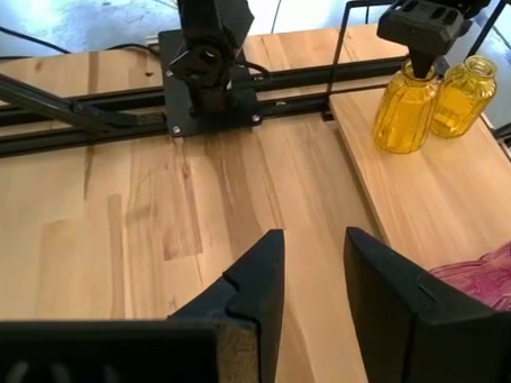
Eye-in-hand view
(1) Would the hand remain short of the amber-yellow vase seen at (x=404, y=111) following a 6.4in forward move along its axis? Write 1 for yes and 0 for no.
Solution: 1
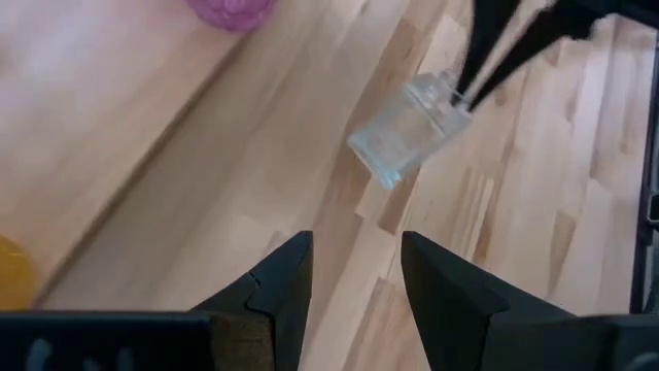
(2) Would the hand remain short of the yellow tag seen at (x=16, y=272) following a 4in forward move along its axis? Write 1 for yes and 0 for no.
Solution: 0
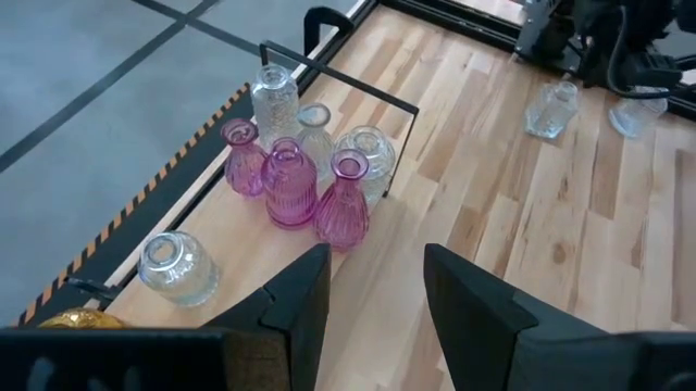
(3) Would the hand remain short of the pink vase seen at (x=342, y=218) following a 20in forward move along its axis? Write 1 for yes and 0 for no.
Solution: 0
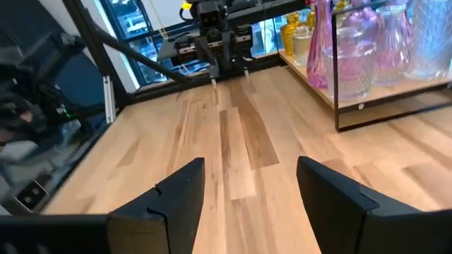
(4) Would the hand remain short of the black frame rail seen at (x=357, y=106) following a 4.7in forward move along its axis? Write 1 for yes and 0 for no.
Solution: 1
